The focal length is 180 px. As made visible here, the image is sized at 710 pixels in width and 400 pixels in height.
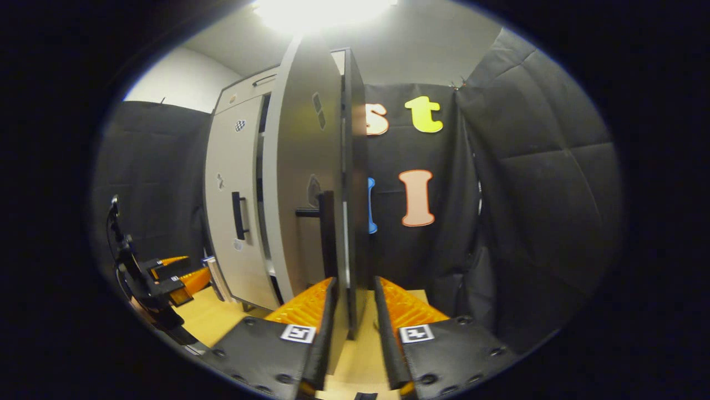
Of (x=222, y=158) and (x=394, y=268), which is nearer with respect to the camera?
(x=222, y=158)

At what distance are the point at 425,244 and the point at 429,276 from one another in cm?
21.0

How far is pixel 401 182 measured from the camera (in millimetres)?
841

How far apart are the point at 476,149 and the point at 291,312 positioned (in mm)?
947

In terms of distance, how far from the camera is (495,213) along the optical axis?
0.566 metres

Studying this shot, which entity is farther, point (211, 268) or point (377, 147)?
point (377, 147)

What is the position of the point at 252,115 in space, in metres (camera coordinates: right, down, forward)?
(-0.220, -0.213, 0.284)

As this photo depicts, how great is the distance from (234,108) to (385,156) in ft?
2.332

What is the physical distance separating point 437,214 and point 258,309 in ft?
2.942

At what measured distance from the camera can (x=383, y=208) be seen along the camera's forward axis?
852 millimetres

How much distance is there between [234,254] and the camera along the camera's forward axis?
338 millimetres

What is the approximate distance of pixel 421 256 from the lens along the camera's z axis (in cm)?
82.9

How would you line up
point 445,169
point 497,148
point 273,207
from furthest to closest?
point 445,169 > point 497,148 > point 273,207

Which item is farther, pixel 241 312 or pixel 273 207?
pixel 241 312

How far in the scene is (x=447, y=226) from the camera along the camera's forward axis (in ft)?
2.617

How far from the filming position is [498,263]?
19.75 inches

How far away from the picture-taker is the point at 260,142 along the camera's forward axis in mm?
294

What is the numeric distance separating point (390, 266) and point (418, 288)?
225mm

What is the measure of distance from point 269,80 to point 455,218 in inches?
37.17

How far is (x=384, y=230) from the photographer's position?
852mm

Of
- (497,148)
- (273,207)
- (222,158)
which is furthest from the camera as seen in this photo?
(497,148)

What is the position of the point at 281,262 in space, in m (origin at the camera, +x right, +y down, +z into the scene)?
(-0.083, 0.073, 0.176)

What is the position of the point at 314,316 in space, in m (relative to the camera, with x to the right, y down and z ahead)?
(-0.025, 0.076, 0.084)
